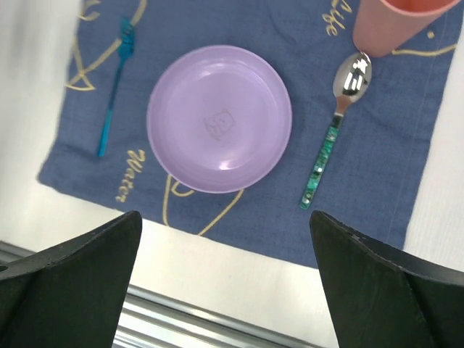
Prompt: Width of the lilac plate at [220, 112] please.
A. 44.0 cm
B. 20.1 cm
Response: B

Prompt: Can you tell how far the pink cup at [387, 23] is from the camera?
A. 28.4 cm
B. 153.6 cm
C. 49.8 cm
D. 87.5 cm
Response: A

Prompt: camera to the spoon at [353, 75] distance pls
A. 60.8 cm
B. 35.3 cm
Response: B

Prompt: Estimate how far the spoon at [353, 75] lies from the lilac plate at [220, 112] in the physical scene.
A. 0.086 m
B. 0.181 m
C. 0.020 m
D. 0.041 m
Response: B

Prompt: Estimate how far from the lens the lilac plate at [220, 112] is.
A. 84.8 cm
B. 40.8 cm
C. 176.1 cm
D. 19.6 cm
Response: B

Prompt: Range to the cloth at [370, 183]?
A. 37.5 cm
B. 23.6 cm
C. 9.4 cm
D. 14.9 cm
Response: A

